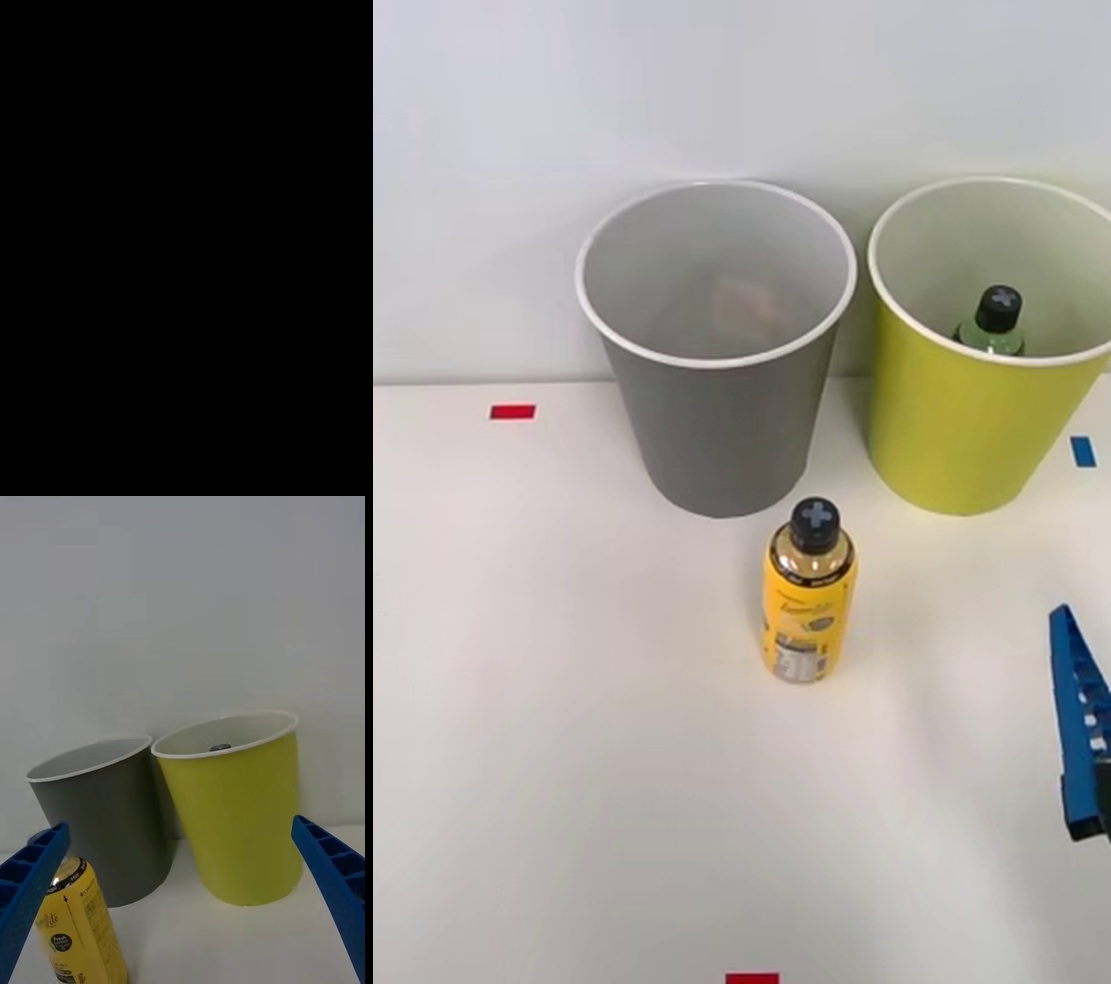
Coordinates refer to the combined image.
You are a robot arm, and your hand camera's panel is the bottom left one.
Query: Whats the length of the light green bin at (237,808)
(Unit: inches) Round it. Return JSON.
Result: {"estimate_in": 11}
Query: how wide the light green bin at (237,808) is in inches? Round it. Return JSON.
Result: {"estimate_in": 6}
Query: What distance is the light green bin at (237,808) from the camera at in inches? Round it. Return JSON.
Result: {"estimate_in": 14}
